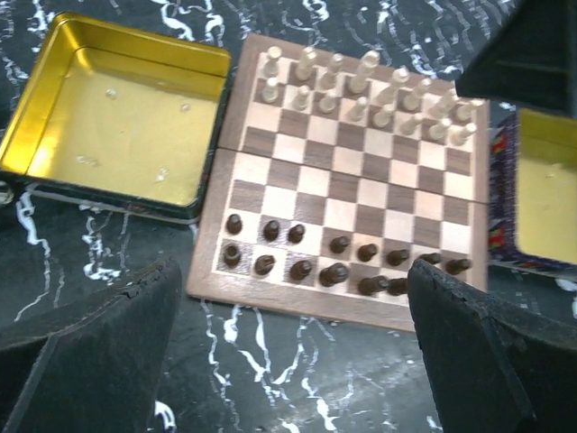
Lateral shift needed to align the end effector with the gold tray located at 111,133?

7.4in to the left

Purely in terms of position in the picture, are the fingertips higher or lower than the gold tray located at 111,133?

lower

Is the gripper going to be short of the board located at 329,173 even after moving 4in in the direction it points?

yep

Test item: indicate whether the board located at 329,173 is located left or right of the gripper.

right

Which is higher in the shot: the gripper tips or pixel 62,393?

the gripper tips

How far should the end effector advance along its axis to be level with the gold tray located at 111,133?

roughly 9.3in

